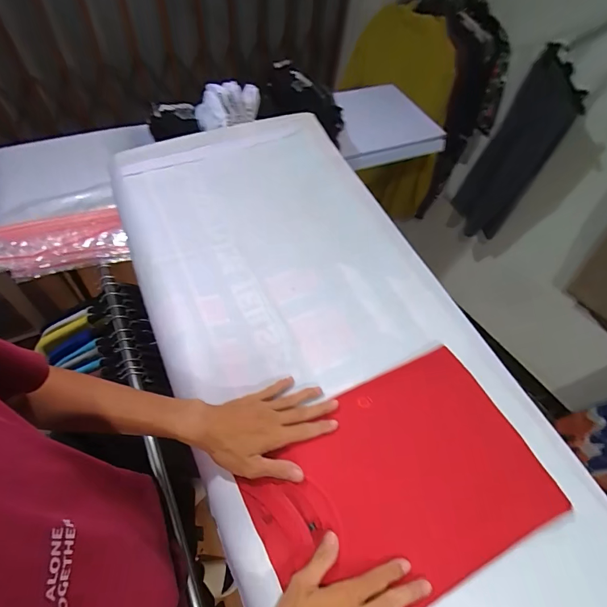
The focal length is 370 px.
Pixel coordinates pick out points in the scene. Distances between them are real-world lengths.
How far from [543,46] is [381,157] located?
0.703 meters

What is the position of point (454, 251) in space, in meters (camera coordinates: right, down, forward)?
(0.665, -0.220, 1.709)

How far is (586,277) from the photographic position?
51.08 inches

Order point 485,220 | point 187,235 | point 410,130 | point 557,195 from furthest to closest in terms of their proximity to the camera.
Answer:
point 485,220, point 557,195, point 410,130, point 187,235

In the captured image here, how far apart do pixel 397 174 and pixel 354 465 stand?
1.069m

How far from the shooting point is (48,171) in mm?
963

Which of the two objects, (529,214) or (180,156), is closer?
(180,156)

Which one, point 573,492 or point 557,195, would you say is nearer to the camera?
point 573,492

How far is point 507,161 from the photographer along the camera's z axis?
1336mm

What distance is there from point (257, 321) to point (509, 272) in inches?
55.14

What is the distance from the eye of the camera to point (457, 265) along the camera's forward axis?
1740 mm

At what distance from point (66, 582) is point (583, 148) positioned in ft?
4.832

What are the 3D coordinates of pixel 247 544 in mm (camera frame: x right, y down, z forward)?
(-65, 276, 398)

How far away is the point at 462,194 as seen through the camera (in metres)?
1.579

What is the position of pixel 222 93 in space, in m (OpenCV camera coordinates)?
(-0.190, -0.479, 0.903)

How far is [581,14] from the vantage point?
1.205 m

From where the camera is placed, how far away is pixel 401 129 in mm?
1023

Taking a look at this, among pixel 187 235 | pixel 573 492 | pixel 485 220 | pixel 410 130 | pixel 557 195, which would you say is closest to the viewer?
pixel 573 492

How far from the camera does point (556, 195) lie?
51.59 inches

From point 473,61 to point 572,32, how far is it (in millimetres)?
269

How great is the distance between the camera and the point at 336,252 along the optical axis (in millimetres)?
659

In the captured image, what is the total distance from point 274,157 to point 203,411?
554 mm

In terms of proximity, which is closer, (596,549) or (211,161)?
(596,549)
